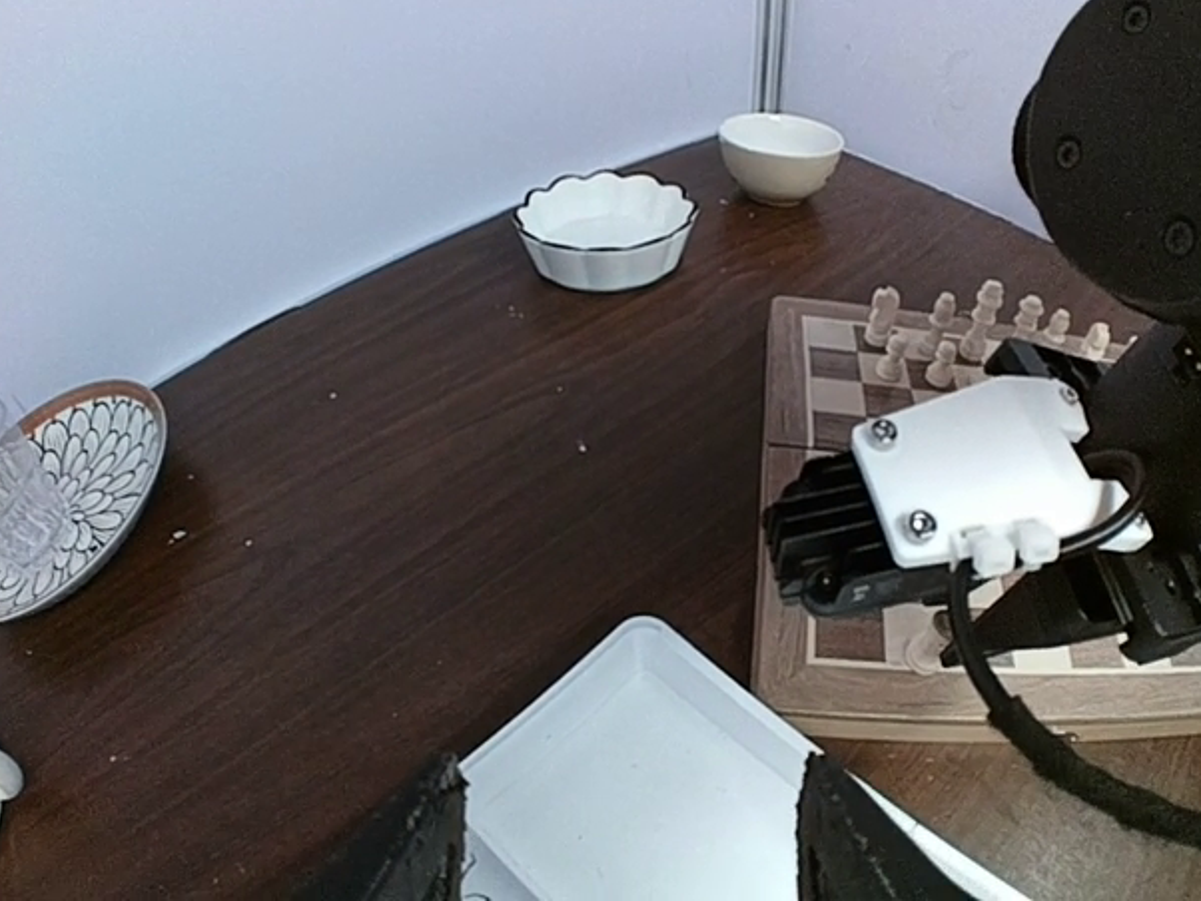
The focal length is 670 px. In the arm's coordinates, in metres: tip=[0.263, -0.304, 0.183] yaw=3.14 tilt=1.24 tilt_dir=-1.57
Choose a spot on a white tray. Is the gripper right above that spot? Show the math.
White tray: pixel (649, 762)
Spot straight below the gripper: below the picture
Offset right in the picture ≈ 0.003 m
Offset up in the picture ≈ 0.061 m
Picture right, in the arm's axes = (cos(yaw), sin(yaw)) = (cos(3.14), sin(3.14)) = (-1.000, 0.002)
Picture up, in the arm's axes = (-sin(yaw), cos(yaw)) = (-0.002, -1.000)
Move = offset right × picture right + offset up × picture up = 0.003 × (-1.000, 0.002) + 0.061 × (-0.002, -1.000) = (-0.003, -0.061) m
Target = tip + move = (0.263, -0.304) + (-0.003, -0.061) = (0.260, -0.365) m
Distance to move = √((-0.003)² + (-0.061)²) = 0.061 m
Lined up (within 0.02 m)? 0.061 ≥ 0.02, so no
